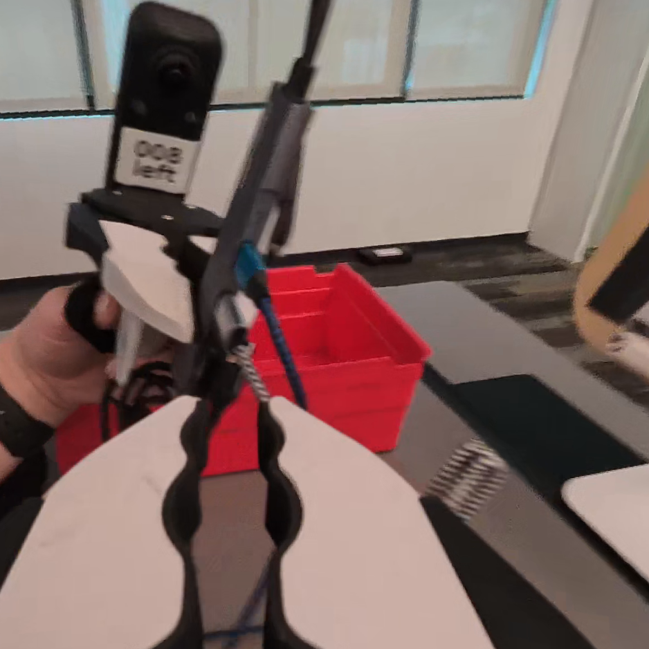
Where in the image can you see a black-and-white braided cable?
[245,358]

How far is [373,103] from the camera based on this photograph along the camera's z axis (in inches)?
123.24

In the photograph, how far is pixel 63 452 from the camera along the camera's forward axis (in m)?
0.383

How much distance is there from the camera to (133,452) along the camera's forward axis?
0.328 ft

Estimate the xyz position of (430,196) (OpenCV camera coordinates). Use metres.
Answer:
(0.535, -0.633, 3.414)

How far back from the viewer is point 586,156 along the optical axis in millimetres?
3390

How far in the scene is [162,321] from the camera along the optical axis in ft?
0.635

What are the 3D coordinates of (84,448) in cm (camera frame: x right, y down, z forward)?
(-18.2, 9.5, 38.6)

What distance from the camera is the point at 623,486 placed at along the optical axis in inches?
18.71

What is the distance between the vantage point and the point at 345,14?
9.768ft

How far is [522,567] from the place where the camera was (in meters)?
0.388
